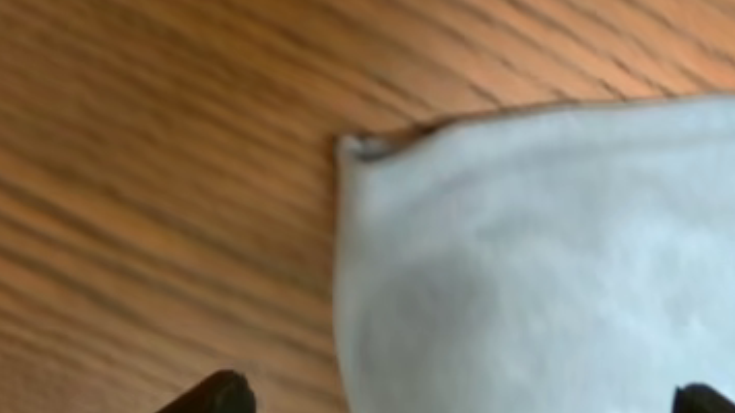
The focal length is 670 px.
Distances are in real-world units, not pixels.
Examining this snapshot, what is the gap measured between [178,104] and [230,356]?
0.193 feet

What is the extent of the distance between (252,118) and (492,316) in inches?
2.85

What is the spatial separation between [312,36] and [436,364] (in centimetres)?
8.2

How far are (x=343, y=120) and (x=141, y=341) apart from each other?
2.70 inches

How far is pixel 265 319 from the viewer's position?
0.162 meters

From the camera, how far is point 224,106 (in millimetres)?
154

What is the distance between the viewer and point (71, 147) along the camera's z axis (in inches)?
6.14

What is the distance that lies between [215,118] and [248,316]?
0.046 metres

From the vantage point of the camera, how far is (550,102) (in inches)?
6.02

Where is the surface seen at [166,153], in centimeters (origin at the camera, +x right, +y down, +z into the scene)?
(-4.4, -1.2, 15.6)

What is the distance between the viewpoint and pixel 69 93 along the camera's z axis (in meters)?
0.154

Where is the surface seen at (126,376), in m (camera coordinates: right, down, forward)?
(-0.054, 0.039, 0.165)

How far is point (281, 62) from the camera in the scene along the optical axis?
152mm

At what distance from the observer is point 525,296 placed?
160mm

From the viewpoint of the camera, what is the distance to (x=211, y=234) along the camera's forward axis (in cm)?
15.9

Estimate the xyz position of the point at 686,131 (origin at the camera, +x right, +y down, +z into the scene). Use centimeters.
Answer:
(7.7, -1.8, 15.2)

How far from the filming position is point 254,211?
158 millimetres

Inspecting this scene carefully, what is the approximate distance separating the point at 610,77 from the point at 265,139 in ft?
0.266
